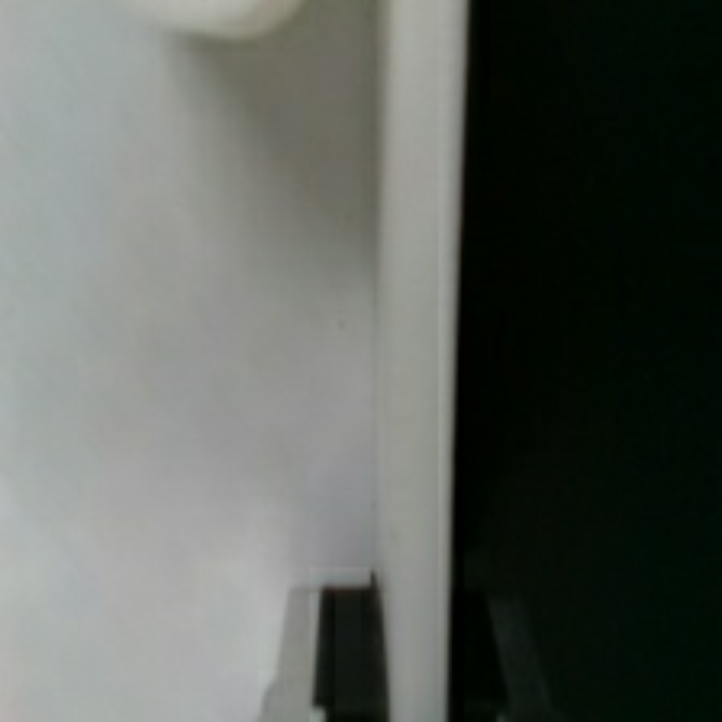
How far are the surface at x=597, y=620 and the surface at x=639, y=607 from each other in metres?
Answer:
My estimate is 0.006 m.
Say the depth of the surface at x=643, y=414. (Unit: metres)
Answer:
The surface at x=643, y=414 sits about 0.071 m away.
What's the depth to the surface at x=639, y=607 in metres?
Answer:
0.076 m from the camera.
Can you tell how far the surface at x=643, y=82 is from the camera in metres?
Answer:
Approximately 0.063 m.
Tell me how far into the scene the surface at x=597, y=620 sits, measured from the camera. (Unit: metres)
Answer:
Approximately 0.076 m.
